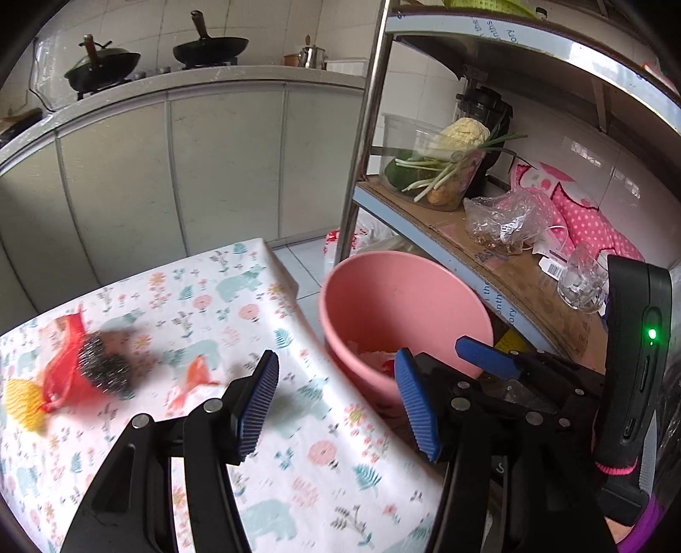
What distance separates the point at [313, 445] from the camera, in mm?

185

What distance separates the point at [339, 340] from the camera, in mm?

252

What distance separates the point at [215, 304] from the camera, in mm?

279

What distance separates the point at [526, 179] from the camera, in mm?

476

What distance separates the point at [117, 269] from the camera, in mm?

714

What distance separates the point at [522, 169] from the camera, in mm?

477

